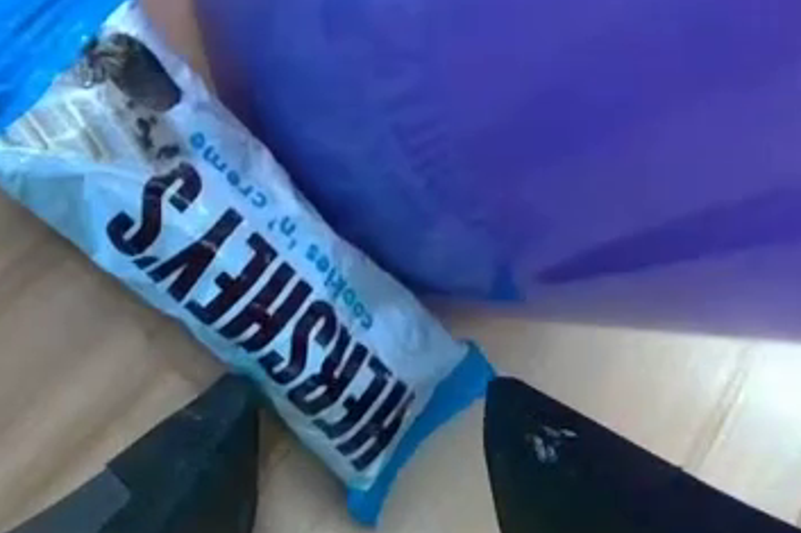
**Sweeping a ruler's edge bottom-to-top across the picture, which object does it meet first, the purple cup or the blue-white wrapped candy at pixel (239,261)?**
The blue-white wrapped candy

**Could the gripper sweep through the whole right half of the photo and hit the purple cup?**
Yes

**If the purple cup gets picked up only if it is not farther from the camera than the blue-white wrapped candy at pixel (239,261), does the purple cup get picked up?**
Yes

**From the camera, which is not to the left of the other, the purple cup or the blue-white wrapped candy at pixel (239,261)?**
The purple cup

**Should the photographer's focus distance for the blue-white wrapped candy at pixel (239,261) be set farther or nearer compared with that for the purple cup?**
Farther

